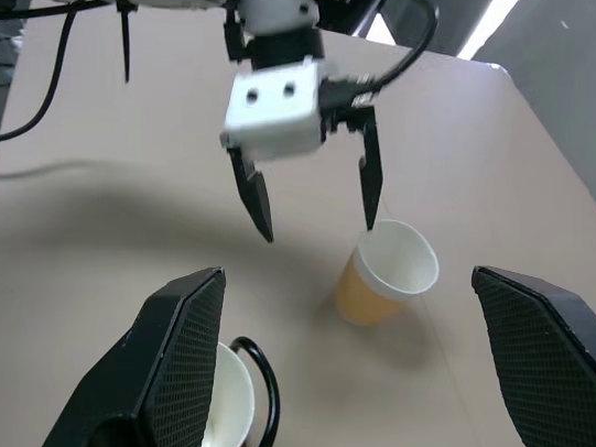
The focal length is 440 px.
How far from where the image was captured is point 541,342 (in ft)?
0.25

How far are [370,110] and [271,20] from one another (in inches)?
3.22

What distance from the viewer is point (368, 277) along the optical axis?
34.8cm

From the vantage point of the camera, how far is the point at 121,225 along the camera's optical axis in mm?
391

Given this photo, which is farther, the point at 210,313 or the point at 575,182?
the point at 575,182

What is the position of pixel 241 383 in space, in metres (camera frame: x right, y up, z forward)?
(-0.033, -0.093, 0.251)

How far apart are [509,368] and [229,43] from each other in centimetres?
25.6

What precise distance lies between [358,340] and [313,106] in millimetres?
249

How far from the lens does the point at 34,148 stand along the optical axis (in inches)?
16.13

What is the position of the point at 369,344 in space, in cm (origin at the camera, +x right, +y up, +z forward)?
(6.6, -11.1, 39.7)

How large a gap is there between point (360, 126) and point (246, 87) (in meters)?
0.09

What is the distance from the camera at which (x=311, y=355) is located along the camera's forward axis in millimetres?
373

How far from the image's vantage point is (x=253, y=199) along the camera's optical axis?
0.992 feet

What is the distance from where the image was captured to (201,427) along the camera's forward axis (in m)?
0.08

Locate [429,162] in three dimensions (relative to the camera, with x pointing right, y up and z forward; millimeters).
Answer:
(180, 84, 593)

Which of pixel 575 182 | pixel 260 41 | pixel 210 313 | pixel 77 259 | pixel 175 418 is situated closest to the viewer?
pixel 175 418

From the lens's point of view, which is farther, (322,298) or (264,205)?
(322,298)

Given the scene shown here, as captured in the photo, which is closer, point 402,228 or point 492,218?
point 402,228

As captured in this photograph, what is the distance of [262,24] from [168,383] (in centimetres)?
24.0

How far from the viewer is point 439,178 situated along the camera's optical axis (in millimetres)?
580

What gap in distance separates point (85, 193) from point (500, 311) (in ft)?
1.29

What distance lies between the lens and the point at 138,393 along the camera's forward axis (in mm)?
60

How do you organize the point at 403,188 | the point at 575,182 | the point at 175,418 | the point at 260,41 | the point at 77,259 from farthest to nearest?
the point at 575,182 > the point at 403,188 > the point at 77,259 > the point at 260,41 > the point at 175,418
